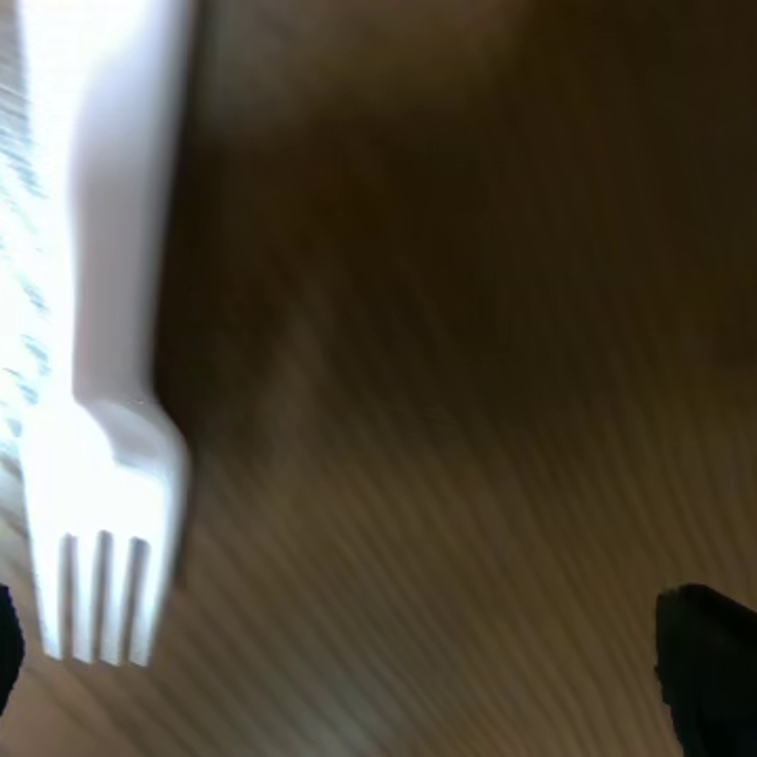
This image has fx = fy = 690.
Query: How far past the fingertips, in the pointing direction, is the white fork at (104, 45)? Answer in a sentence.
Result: The forward distance from the fingertips along the gripper's pointing direction to the white fork at (104, 45) is 2.7 cm.
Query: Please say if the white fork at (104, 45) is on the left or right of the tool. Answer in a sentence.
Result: To grasp the white fork at (104, 45), the jaws have to slide left.
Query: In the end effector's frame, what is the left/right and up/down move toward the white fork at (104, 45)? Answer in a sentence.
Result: The in-plane displacement from the gripper axis to the white fork at (104, 45) amounts to 2.8 cm to the left and 7.2 cm up.
